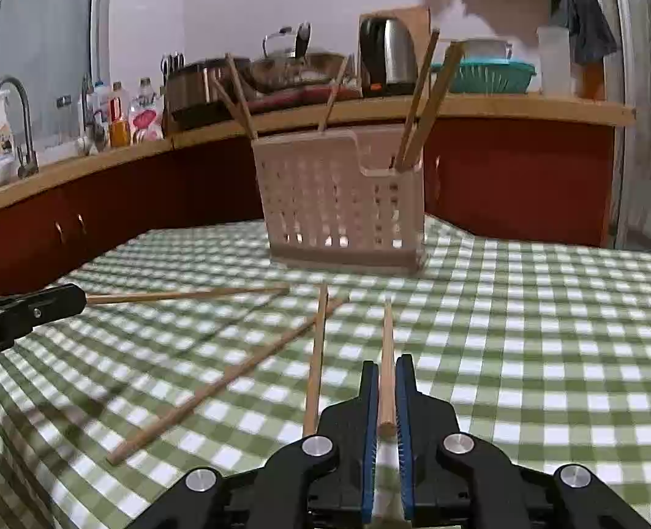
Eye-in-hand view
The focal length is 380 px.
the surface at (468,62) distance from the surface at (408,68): 15.8 cm
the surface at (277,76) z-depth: 97.6 cm
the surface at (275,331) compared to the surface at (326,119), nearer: the surface at (275,331)
